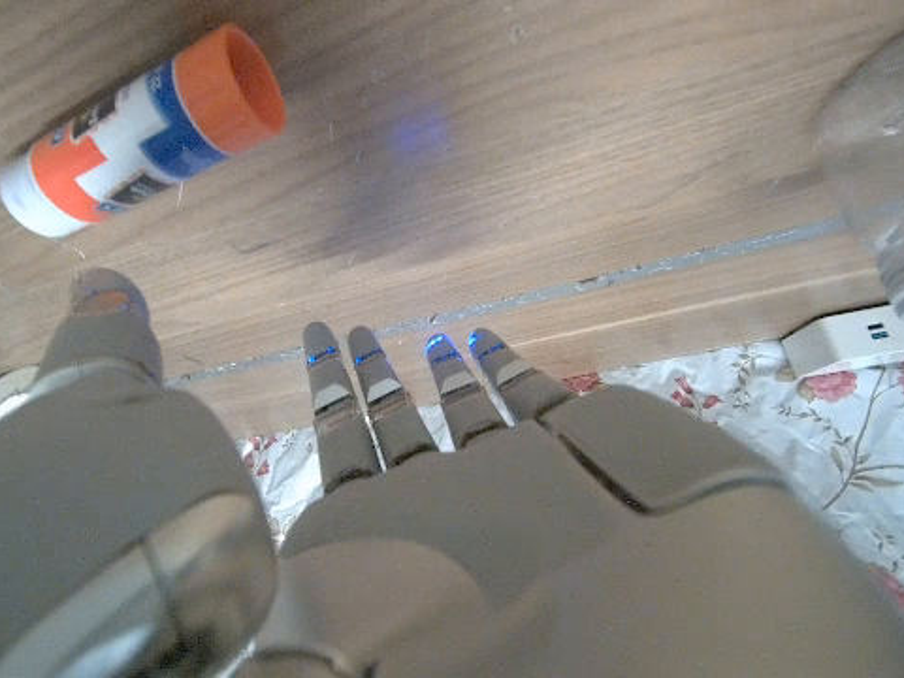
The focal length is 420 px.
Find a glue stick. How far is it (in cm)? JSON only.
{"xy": [196, 112], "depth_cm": 11.3}
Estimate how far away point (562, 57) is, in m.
0.139
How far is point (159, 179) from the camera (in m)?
0.128
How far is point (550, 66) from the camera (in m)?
0.142
